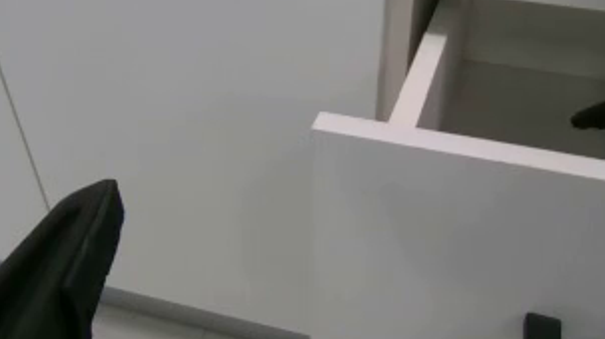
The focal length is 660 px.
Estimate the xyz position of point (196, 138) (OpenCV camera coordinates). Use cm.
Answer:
(-10.1, -2.8, 63.6)

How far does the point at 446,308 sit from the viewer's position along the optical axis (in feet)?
1.275

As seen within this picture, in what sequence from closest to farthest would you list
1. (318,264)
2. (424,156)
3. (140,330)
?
1. (424,156)
2. (318,264)
3. (140,330)

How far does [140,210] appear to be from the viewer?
0.713 m

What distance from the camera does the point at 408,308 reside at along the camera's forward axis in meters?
0.399

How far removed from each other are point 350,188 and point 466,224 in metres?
0.066

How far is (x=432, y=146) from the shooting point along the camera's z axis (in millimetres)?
334

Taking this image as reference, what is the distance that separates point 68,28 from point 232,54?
15.9 centimetres

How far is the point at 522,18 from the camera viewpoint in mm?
690

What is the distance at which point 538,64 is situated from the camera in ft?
2.350

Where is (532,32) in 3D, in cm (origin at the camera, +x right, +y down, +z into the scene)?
(24.3, -14.3, 69.7)

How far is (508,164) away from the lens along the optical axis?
322 mm

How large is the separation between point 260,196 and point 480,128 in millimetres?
232

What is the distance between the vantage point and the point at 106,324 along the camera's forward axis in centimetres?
86.7

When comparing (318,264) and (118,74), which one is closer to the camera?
(318,264)

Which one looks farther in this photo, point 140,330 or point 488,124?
point 140,330

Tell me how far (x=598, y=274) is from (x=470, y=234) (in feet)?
0.233

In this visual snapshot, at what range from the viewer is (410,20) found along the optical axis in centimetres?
51.8

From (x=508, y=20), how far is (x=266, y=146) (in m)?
0.295

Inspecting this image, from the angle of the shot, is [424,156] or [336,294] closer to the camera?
[424,156]

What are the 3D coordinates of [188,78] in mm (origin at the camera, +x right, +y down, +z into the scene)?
(-102, -80, 602)

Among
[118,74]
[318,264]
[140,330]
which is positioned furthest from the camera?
[140,330]

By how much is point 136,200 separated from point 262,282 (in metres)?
0.162
